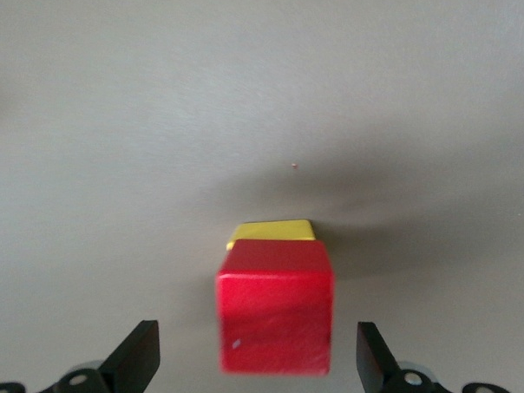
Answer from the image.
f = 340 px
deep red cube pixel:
(276, 316)
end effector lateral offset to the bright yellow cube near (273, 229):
Right by 0.6 centimeters.
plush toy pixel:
Plush toy not found.
